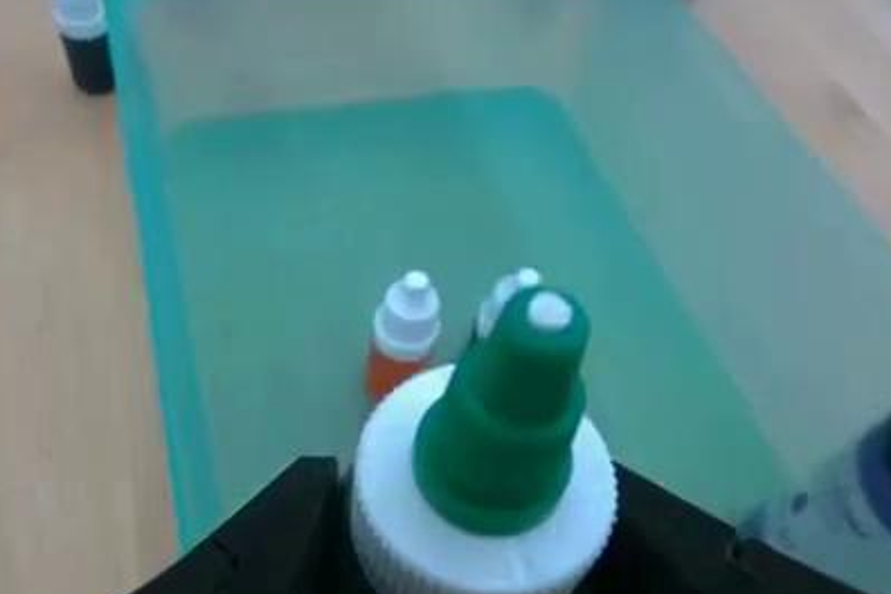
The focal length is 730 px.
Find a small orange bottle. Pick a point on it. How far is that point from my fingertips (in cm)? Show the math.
Where the fingertips would meet: pixel (446, 475), depth ≈ 10.9 cm
Small orange bottle: pixel (408, 313), depth ≈ 18.9 cm
Ahead = object depth − fingertip depth = 18.9 − 10.9 = 8.0 cm
Right of the fingertips ≈ -0.2 cm
Down from the fingertips ≈ -2.8 cm
Straight-line distance = √(ahead² + right² + down²) = √(8.0² + (-0.2)² + (-2.8)²) = 8.5 cm
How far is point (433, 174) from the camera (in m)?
0.274
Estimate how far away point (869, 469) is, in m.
0.149
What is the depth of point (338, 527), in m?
0.085
